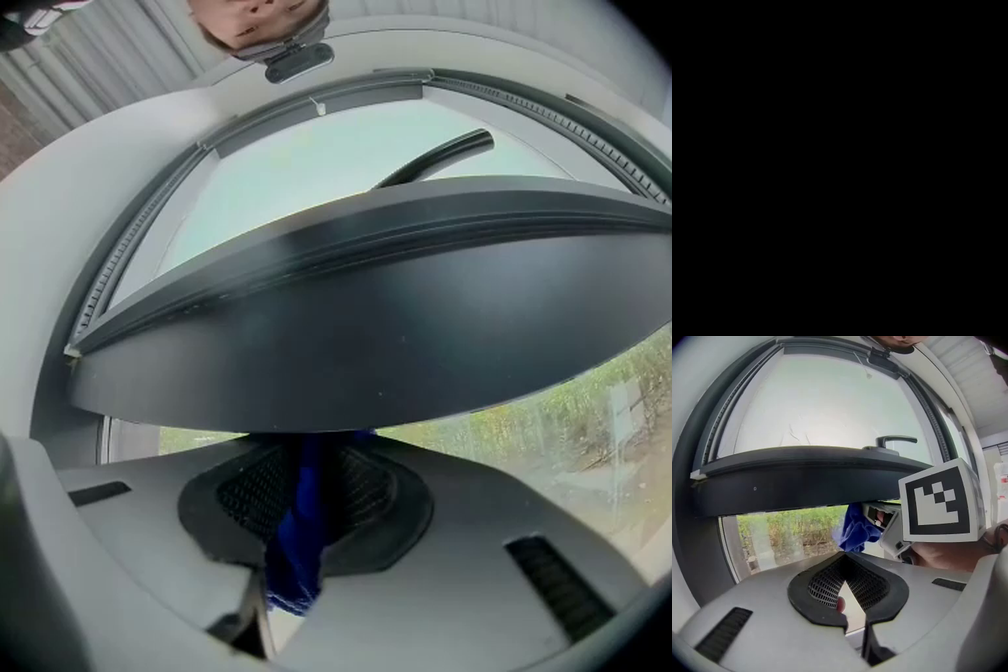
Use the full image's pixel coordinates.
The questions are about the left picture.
Prompt: Would the surface at <422, 171> be farther from the viewpoint than the surface at <328, 271>? Reply YES or NO.
Response: YES

Prompt: Would the surface at <170, 181> be farther from the viewpoint than the surface at <398, 334>? Reply YES or NO.
Response: YES

Prompt: distance the surface at <254, 415> and the surface at <170, 181>
(Unit: inches) Tell me briefly.
Response: The surface at <254, 415> and the surface at <170, 181> sit about 24.3 inches from each other.

Prompt: Give me the depth of the surface at <330, 373>. (Unit: inches) Tell me briefly.
Response: Looking through the camera, the surface at <330, 373> is about 3.6 inches away.

Prompt: The surface at <254, 415> closer than 2 inches to the lens? Reply YES or NO.
Response: NO

Prompt: What depth would a depth sensor at the camera report for the surface at <348, 445> in inches? Tell me briefly.
Response: Seen from the camera, the surface at <348, 445> lies at a depth of 3.5 inches.

